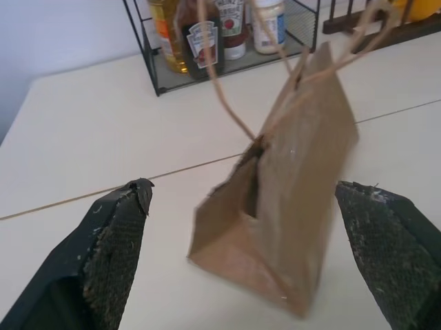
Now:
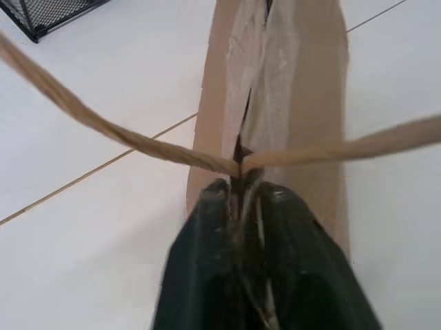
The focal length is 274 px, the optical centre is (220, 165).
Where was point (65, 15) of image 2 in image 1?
[178, 84]
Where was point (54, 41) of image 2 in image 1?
[168, 97]
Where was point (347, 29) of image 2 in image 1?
[356, 121]
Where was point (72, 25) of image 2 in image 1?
[181, 90]
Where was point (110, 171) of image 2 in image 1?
[184, 175]
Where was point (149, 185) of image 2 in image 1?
[207, 187]
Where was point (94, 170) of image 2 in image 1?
[174, 172]
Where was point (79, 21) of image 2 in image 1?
[186, 89]
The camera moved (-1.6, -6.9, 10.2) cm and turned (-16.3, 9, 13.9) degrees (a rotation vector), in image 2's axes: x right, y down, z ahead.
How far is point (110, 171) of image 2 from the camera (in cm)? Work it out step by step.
In image 1: (184, 175)
Lens distortion: small
Corrected for the turn = (184, 175) rotated by (16.3, -9, -13.9) degrees = (131, 110)
Disparity in y = 110 - 171 = -61 px
Pixels from centre = 110 - 165 = -55 px
Depth = (focal length * move down - pixels from centre * move ahead) / disparity = (274 * (-6.9) - (-55) * 10.2) / (-61) = (-1890.6 - (-561)) / (-61) = -1329.6 / (-61) = 21.8 cm
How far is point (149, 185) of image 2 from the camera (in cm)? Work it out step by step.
In image 1: (207, 187)
Lens distortion: small
Corrected for the turn = (207, 187) rotated by (16.3, -9, -13.9) degrees = (159, 117)
Disparity in y = 117 - 185 = -68 px
Pixels from centre = 117 - 165 = -48 px
Depth = (focal length * move down - pixels from centre * move ahead) / disparity = (274 * (-6.9) - (-48) * 10.2) / (-68) = (-1890.6 - (-489.6)) / (-68) = -1401 / (-68) = 20.6 cm
